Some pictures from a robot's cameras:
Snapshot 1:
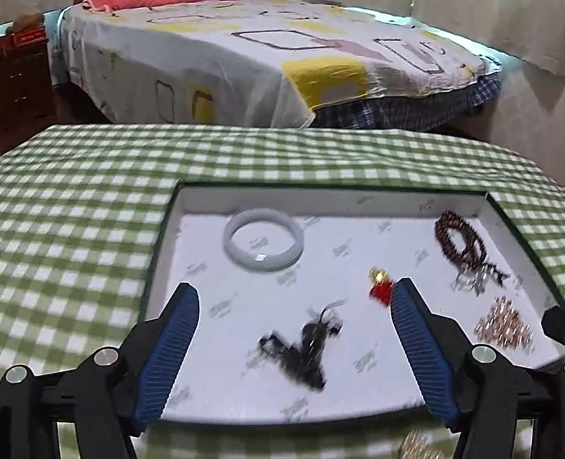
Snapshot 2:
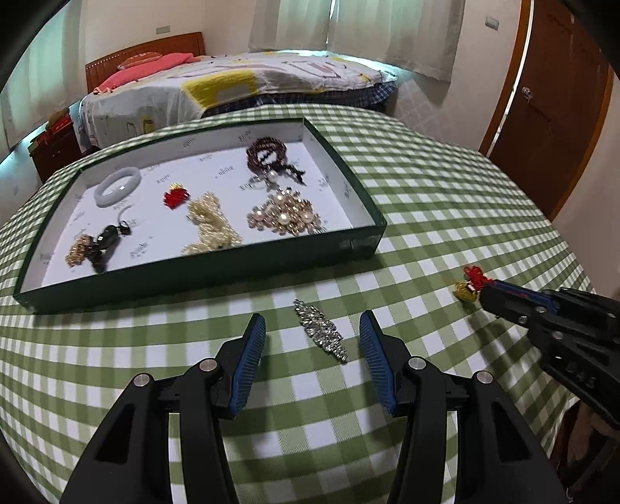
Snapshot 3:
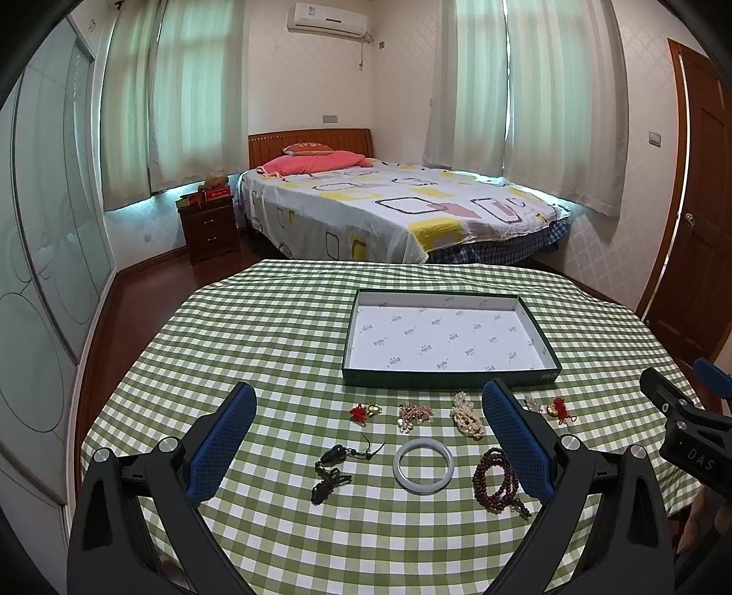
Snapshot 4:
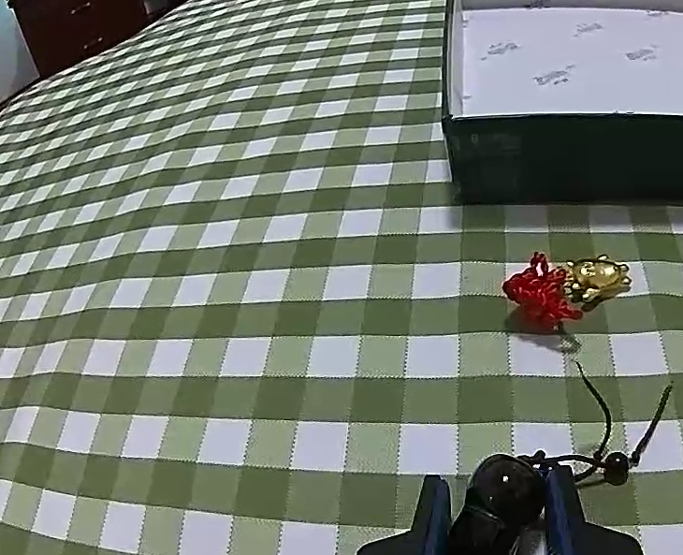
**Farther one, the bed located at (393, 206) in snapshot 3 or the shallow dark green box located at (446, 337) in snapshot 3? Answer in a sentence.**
It's the bed.

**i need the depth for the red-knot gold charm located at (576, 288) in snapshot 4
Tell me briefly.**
About 157 mm from the camera.

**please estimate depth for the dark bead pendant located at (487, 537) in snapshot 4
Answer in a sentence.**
The depth is 105 mm.

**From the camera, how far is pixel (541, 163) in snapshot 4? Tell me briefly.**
180 mm or so.

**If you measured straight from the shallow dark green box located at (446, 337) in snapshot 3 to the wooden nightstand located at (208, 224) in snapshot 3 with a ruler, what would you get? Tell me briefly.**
Straight line: 2101 mm.

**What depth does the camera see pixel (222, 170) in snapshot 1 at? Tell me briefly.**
Looks like 386 mm.

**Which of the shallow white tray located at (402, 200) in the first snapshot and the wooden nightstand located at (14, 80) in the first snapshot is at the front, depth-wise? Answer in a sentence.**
I'd say the shallow white tray.

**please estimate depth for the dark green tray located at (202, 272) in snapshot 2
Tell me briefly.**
131 mm from the camera.

